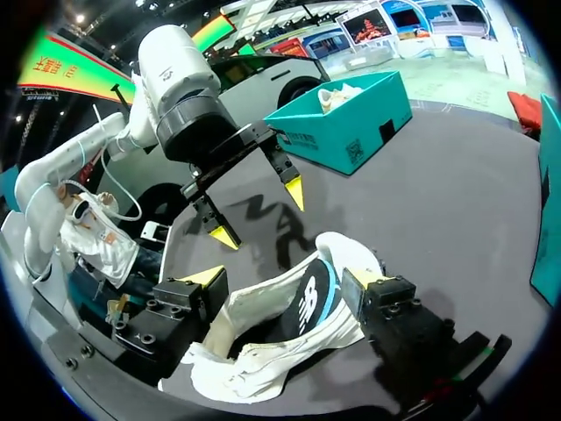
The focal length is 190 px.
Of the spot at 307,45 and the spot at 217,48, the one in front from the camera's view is the spot at 217,48.
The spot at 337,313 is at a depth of 0.118 meters.
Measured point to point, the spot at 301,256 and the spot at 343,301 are 0.172 meters apart.
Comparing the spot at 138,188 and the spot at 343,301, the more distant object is the spot at 138,188.
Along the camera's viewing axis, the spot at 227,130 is 0.174 meters out.
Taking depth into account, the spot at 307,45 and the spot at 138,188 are 6.799 meters apart.
